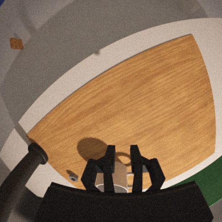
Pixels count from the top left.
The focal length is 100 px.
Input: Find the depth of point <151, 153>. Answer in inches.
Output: approximately 9.6 inches
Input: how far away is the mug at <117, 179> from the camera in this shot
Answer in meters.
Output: approximately 0.208 meters
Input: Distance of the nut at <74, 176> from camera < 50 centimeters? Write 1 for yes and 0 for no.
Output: 1
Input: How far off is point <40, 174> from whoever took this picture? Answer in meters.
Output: approximately 0.370 meters
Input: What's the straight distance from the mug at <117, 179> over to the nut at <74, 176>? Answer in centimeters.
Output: approximately 18.3 centimeters
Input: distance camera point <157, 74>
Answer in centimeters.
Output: approximately 18.0 centimeters
